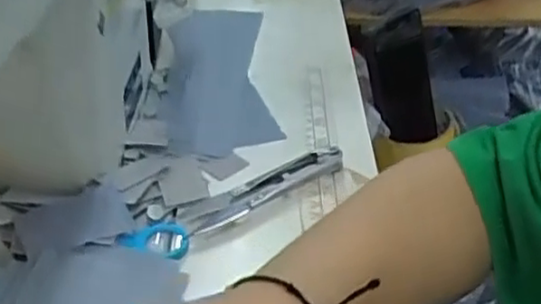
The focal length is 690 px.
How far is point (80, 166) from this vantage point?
1.305 feet

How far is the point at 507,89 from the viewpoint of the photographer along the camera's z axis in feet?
2.39

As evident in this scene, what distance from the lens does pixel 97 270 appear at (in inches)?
13.50

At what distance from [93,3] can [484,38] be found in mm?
523

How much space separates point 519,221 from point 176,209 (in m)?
0.18

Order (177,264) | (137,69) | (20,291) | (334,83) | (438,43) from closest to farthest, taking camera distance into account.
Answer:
1. (20,291)
2. (177,264)
3. (137,69)
4. (334,83)
5. (438,43)

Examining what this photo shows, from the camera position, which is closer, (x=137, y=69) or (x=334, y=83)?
(x=137, y=69)

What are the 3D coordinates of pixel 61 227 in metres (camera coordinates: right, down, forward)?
(-0.109, 0.039, 0.361)

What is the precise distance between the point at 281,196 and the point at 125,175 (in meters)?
0.09

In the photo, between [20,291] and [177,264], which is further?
[177,264]

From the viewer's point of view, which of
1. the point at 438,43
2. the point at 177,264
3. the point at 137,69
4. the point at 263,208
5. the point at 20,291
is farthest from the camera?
the point at 438,43

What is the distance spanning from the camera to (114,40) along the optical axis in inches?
15.19

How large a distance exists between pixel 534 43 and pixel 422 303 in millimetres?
513

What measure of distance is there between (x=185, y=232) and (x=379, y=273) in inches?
4.43

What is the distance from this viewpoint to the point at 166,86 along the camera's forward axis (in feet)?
1.63

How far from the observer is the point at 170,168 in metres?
0.41

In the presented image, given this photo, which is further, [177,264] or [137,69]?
[137,69]

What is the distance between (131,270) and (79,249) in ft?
0.10

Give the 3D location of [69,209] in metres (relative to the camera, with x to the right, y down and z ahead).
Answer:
(-0.108, 0.031, 0.374)

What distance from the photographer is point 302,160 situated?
1.409ft

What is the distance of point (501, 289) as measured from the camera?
35.7 cm

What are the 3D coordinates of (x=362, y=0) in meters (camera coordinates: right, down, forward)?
(0.099, -0.164, 0.742)

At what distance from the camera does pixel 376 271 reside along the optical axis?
0.32 metres
